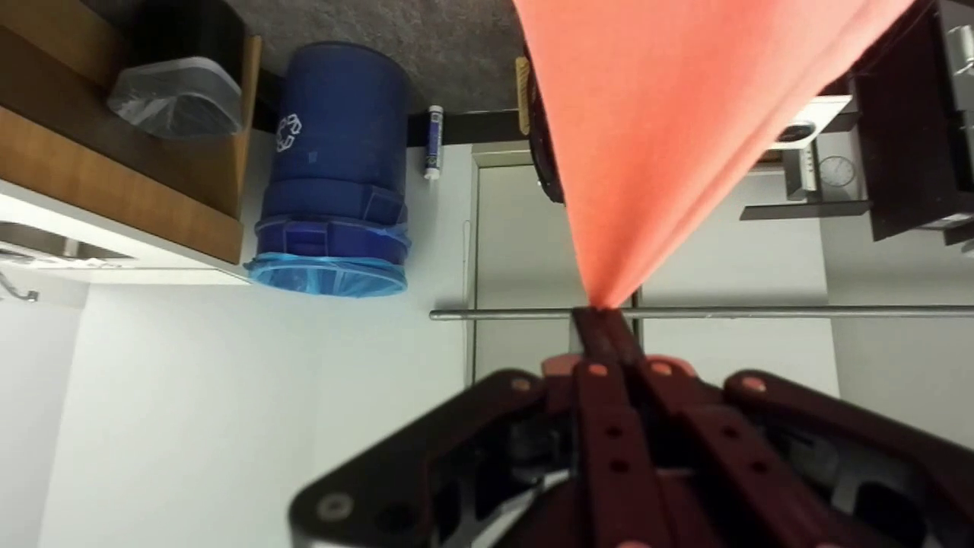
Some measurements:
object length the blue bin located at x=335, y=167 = 1.0 meters.
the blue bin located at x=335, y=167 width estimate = 0.5 meters.
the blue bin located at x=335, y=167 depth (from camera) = 2.1 meters.
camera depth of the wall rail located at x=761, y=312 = 2.2 meters.
